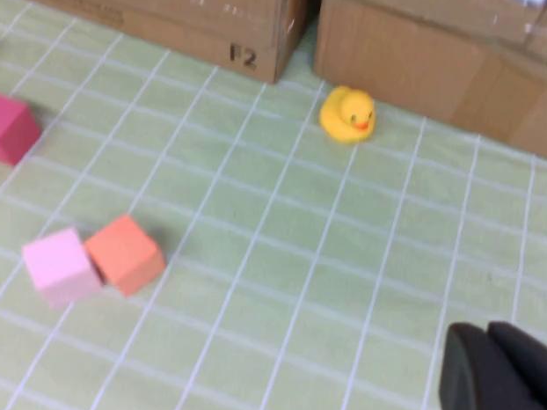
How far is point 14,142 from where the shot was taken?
0.403m

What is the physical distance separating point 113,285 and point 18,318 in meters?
0.062

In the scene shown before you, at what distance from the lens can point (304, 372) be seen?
1.129 ft

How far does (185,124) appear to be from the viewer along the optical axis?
1.472 feet

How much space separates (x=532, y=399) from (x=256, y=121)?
390 millimetres

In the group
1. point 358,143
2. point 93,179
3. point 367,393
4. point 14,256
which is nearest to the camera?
point 367,393

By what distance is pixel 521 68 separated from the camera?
392 millimetres

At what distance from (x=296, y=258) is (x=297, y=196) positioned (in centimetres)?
5.4

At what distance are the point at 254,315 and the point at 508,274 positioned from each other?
0.190 meters

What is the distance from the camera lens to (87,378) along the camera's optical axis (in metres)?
0.332

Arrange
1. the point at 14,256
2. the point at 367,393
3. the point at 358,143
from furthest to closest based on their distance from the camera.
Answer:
the point at 358,143 > the point at 14,256 > the point at 367,393

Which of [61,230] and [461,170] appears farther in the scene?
[461,170]

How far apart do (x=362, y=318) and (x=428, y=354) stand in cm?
4.8

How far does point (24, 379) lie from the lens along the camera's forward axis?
32.9cm

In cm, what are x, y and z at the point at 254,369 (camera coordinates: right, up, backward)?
(-1.2, -10.6, -34.3)

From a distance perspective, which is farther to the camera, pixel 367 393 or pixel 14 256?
pixel 14 256

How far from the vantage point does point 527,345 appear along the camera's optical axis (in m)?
0.102

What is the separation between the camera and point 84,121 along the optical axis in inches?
17.37

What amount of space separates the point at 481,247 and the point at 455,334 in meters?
0.320

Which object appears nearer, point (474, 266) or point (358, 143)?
point (474, 266)

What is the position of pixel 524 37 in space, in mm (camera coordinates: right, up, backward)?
(169, 113, -366)

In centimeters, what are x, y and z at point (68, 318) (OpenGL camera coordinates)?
(-13.5, -7.5, -35.2)

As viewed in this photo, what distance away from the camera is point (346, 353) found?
1.159 ft
